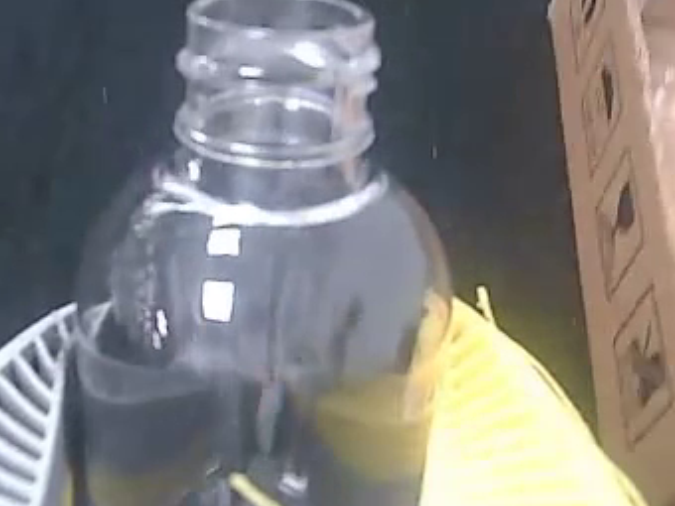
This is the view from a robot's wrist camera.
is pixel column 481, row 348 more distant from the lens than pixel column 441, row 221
No.
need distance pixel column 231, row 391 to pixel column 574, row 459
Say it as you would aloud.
Four centimetres.
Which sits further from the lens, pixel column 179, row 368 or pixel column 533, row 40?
Pixel column 533, row 40.
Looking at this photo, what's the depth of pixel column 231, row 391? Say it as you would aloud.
Ten centimetres.
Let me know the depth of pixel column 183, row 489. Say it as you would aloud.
Ten centimetres.
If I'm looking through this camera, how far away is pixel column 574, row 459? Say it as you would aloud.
Ten centimetres.
